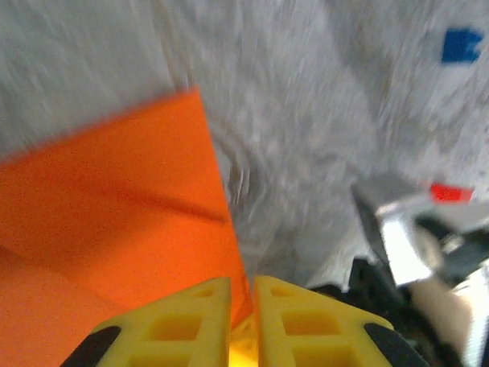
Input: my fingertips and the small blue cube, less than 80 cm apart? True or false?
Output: true
